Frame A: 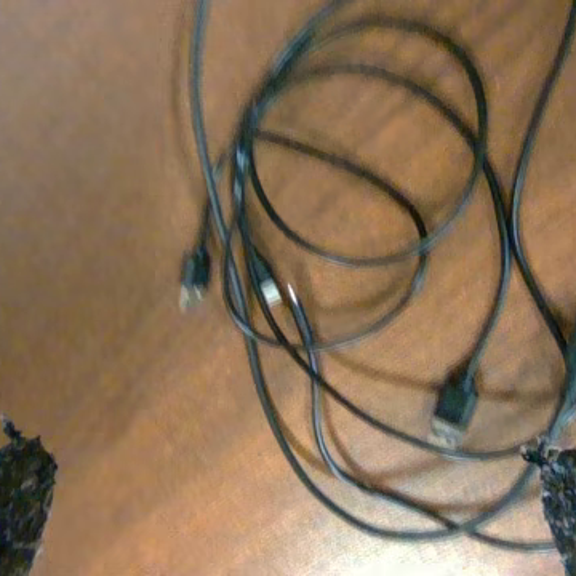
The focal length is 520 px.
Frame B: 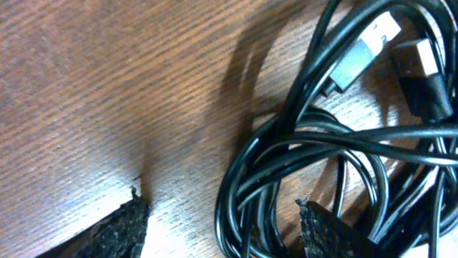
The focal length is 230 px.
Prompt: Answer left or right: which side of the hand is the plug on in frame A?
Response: right

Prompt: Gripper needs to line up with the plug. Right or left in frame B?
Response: right

